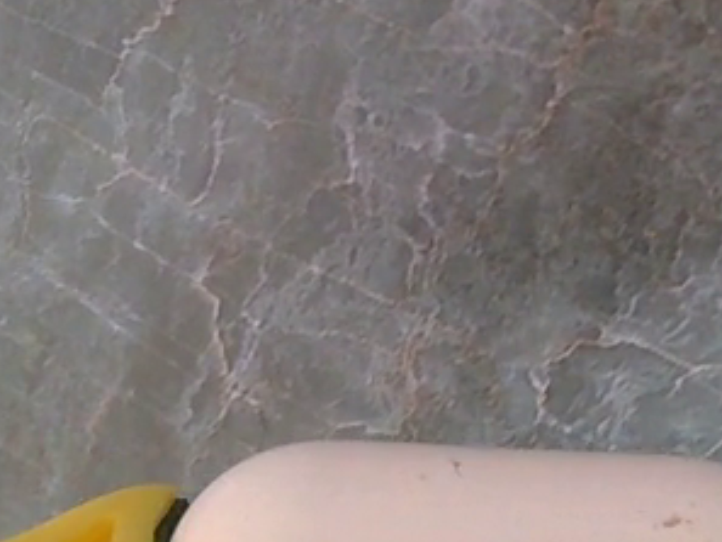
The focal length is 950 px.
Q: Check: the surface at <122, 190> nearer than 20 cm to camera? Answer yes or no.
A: yes
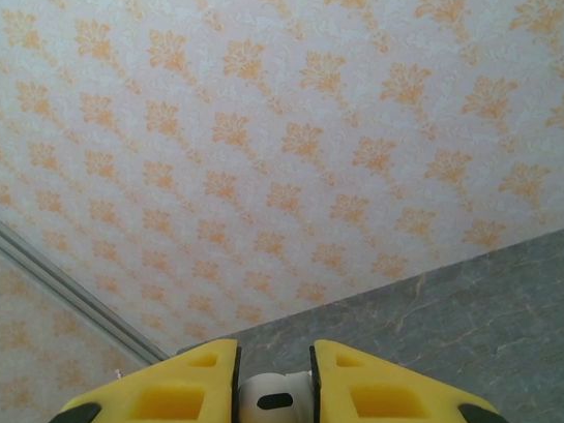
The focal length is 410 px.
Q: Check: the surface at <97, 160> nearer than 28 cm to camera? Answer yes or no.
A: no
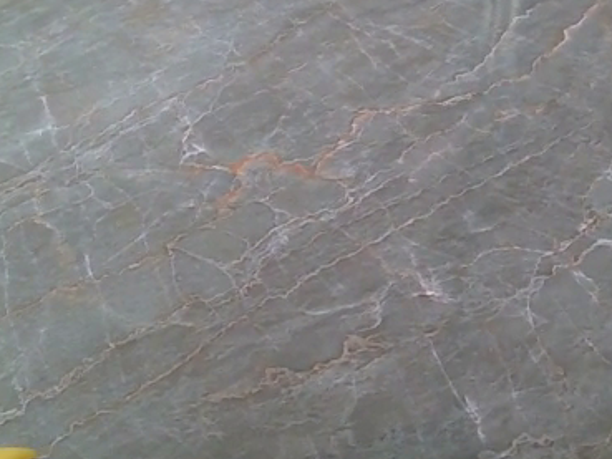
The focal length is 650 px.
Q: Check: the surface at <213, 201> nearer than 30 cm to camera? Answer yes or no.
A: yes
